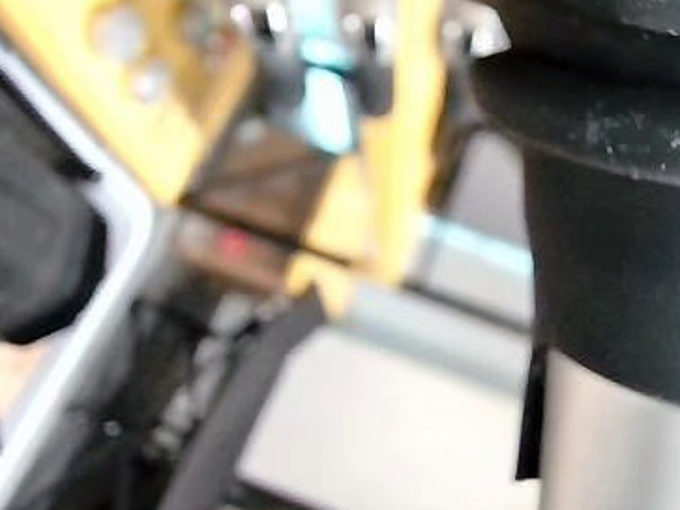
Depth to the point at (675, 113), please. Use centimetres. 5.7
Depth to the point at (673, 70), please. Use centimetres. 5.7
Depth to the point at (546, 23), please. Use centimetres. 6.3
